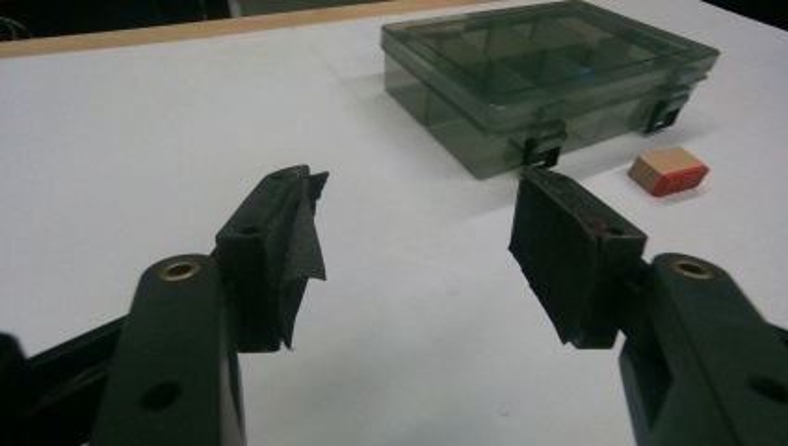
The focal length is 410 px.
Prompt: From the camera's point of view, which is nearer: the small wooden block or the lid?
Response: Pretty sure it's the small wooden block.

Prompt: How long do you think the small wooden block is?
Response: It comes to about 4.0 cm.

Prompt: Quick check: width of the small wooden block?
Response: Probably around 2.7 cm.

Prompt: The box at [614, 77] is how far from the camera?
Response: The depth is 24.2 cm.

